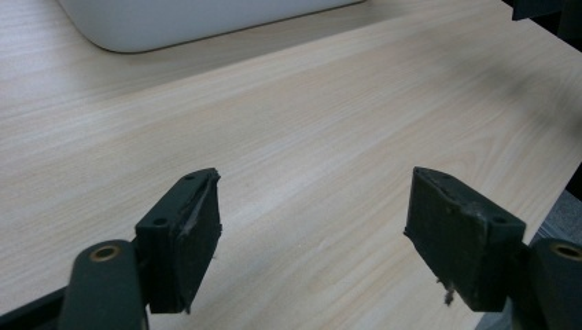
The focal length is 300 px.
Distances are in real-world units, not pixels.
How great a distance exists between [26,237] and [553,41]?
0.61m

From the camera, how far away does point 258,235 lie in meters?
0.15

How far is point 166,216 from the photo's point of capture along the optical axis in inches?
2.71

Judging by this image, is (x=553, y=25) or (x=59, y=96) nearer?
(x=59, y=96)

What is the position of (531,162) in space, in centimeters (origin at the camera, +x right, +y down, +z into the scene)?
(20.7, -0.1, 25.2)

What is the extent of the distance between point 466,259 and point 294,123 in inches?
5.80

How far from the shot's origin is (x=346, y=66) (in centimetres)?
26.4

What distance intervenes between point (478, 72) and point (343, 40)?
157 mm

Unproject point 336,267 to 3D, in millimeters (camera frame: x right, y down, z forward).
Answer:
(24, 53, 152)

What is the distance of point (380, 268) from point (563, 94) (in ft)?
1.17

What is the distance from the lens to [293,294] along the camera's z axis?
13.8 centimetres

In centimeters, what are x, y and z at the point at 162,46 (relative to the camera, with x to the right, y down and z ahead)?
(-8.8, -8.2, 20.5)

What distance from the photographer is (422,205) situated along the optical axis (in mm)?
89

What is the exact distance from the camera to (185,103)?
0.616 feet

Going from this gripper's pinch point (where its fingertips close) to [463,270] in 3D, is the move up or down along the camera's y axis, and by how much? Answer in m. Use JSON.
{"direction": "down", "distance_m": 0.019}

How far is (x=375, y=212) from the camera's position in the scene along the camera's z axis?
179 millimetres

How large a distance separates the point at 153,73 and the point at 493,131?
28.3 centimetres

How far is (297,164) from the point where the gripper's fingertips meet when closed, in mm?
72

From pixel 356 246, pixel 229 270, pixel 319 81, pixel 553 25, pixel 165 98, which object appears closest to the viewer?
pixel 229 270

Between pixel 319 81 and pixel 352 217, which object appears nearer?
pixel 352 217

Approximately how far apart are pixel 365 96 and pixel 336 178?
0.09m

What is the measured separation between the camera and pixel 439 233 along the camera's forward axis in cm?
8.1

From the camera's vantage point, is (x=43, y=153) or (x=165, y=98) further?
(x=165, y=98)

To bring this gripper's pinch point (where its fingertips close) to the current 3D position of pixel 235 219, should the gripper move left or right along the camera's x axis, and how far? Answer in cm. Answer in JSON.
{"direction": "left", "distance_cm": 3.8}

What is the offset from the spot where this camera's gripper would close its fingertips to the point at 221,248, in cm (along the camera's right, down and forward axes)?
(-4.3, 3.3, 3.0)

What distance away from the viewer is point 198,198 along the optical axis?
8.0 centimetres

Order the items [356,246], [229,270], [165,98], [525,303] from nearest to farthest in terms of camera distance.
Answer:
[525,303], [229,270], [356,246], [165,98]
